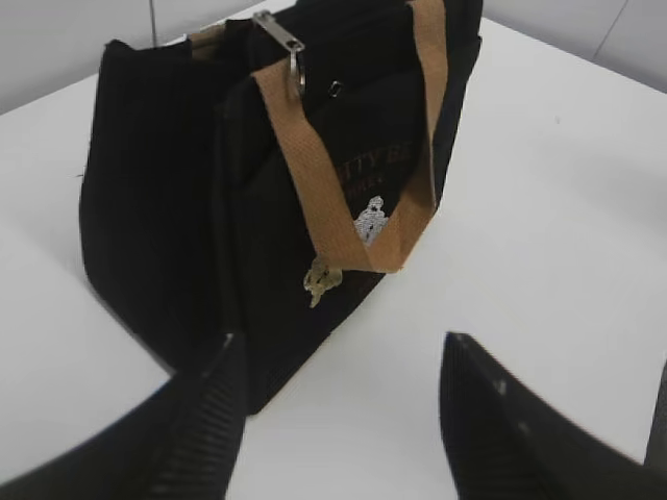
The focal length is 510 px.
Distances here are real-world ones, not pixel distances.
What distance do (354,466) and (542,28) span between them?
0.589 meters

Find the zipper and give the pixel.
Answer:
(282,41)

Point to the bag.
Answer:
(168, 198)

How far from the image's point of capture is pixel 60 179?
0.336 meters

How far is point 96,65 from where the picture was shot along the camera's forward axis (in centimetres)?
44.7

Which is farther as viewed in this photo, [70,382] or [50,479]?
[70,382]

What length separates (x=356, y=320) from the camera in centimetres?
28.9

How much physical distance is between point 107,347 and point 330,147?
0.152 m

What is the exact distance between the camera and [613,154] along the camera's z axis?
18.45 inches

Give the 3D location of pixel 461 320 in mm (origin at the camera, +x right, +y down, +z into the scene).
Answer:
(74, 50, 305)

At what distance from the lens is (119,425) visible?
0.263 feet

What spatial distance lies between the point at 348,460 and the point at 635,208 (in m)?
0.326

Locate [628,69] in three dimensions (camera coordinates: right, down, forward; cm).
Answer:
(34.3, -19.5, 60.6)

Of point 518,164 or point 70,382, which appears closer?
point 70,382

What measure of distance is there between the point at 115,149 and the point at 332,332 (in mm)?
146

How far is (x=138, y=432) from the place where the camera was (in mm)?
77

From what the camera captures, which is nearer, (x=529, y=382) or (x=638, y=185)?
(x=529, y=382)

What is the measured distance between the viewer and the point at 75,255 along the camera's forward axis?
0.299m

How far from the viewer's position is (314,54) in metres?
0.208
